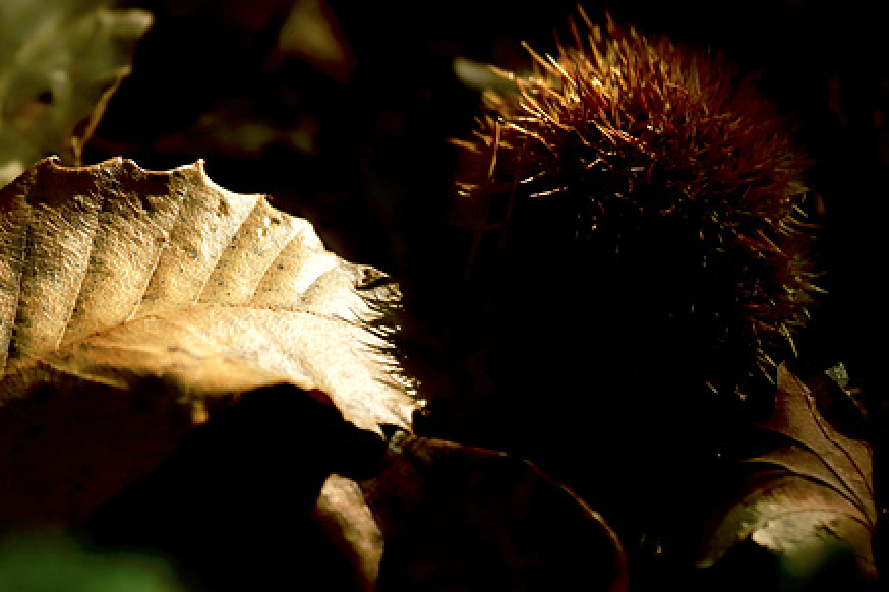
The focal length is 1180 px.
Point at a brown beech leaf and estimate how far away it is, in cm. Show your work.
Position in the image: (800, 489)
Opposite edges: (792, 570), (814, 391)
Span in pixels = sqrt((814 - 792)^2 + (570 - 391)^2) = 180 px
Physical span: about 2.6 cm
Depth = focal length * physical span / span in pixels = 1180 * 2.6 / 180 = 17.0 cm
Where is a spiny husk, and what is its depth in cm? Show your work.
Position in the image: (645, 196)
Opposite edges: (487, 90), (804, 318)
Span in pixels = sqrt((804 - 487)^2 + (318 - 90)^2) = 390 px
Physical span: about 6.2 cm
Depth = focal length * physical span / span in pixels = 1180 * 6.2 / 390 = 18.8 cm
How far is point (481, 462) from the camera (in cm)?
15.4
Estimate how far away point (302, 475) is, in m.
0.16
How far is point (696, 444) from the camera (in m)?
0.18
